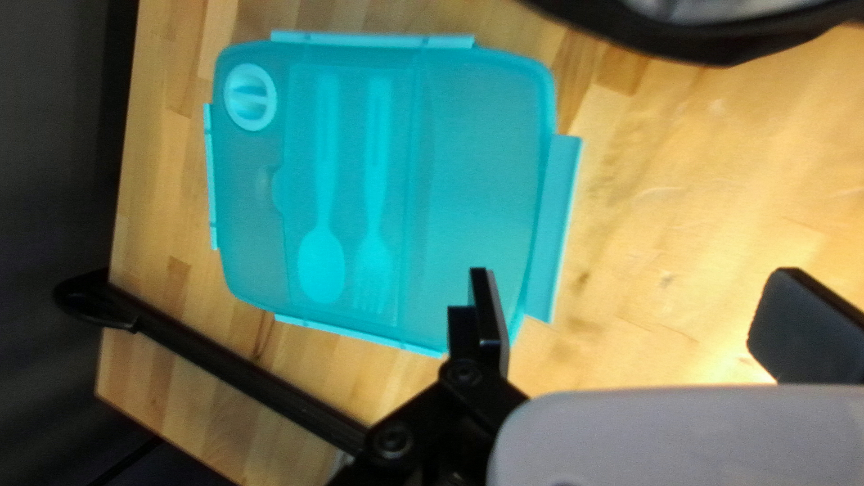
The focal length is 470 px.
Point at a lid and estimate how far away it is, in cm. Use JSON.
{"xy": [468, 162], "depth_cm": 26.0}
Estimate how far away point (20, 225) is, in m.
0.572
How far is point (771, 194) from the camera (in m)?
0.294
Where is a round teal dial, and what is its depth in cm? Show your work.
Position in the image: (250, 96)
Opposite edges: (250, 64), (250, 130)
Size in pixels = 130 - 64 = 66 px
Physical size ≈ 3.9 cm
Distance from the camera = focal length · physical size / size in pixels = 470 · 3.9 / 66 = 27.8 cm
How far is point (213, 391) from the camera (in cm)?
49.3
